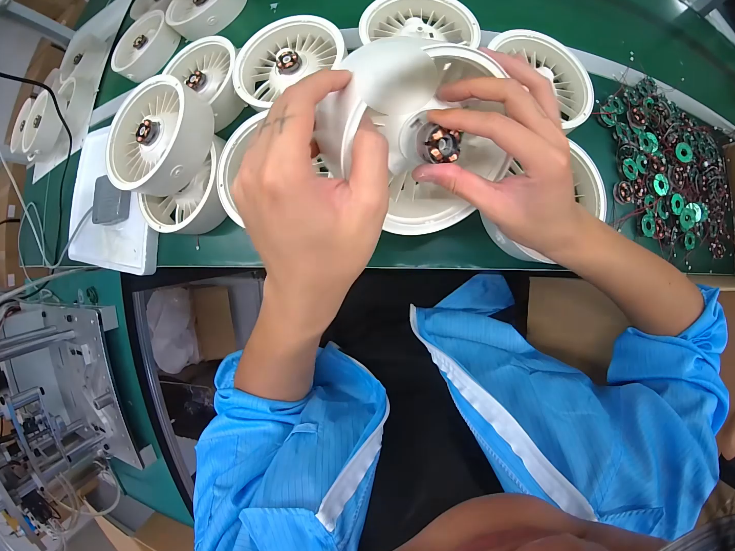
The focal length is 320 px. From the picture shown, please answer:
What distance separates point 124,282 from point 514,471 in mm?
591

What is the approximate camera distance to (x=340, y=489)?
18.1 cm

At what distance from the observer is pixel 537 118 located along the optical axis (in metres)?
0.156

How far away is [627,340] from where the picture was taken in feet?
0.800

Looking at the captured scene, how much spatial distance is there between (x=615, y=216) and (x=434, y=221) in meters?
0.296

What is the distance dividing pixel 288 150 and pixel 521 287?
0.485 metres

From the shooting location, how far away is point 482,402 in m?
0.214

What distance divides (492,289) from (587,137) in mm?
277

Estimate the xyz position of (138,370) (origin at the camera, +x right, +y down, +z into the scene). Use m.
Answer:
(-0.413, 0.171, 0.436)

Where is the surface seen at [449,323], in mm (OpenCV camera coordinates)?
(97, 57, 362)

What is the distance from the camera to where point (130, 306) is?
430 mm

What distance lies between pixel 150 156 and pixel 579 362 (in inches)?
24.23

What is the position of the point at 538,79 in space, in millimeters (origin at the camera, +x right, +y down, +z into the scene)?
(119, -138, 164)

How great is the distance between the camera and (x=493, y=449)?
0.602 feet

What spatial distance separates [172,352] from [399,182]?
0.900 m

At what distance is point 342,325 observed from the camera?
1.768 feet

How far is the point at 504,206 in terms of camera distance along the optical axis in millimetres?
193

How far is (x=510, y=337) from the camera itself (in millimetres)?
349
